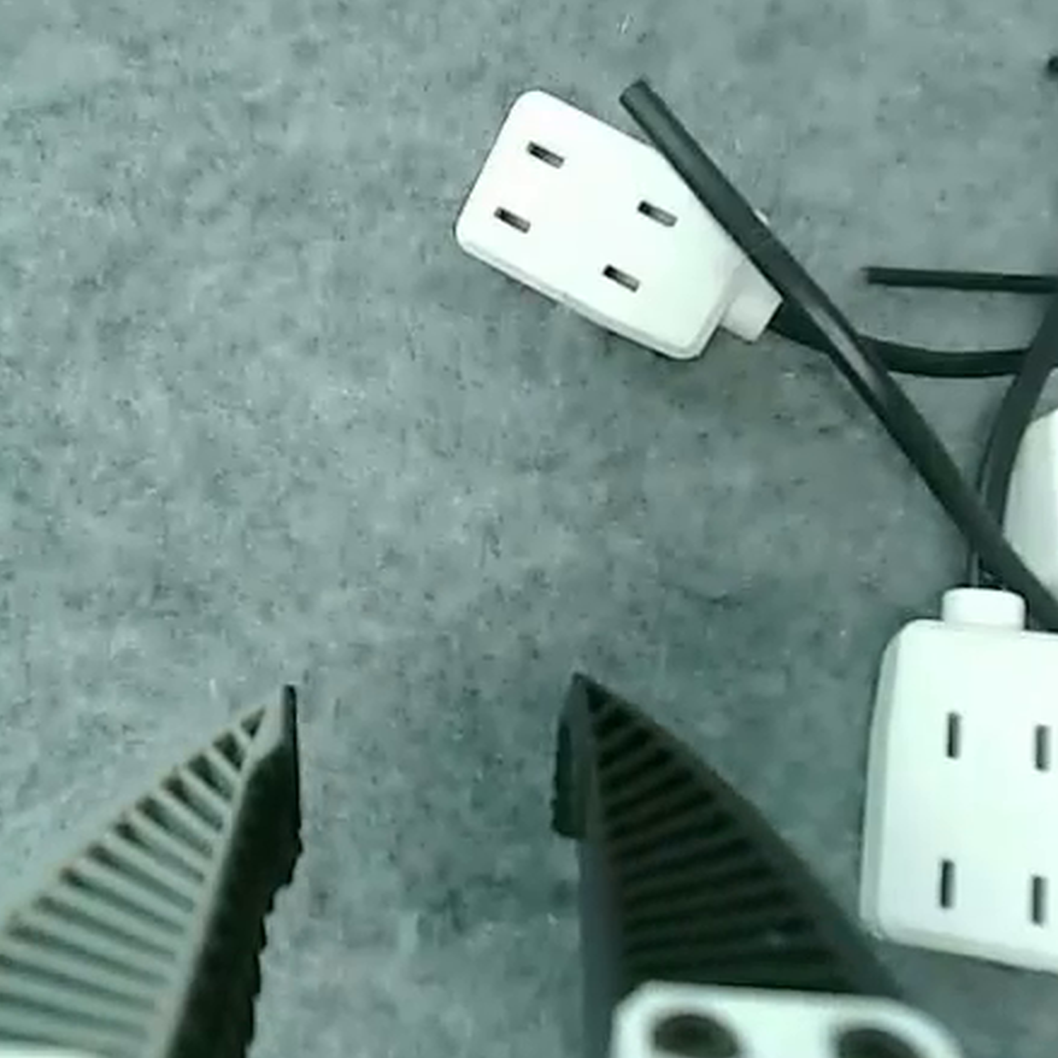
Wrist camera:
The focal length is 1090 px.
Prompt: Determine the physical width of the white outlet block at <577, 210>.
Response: about 1.1 inches

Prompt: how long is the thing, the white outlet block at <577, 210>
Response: about 2.2 inches

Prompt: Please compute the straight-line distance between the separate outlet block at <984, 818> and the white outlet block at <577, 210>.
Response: about 4.5 inches

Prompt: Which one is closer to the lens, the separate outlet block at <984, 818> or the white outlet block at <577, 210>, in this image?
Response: the separate outlet block

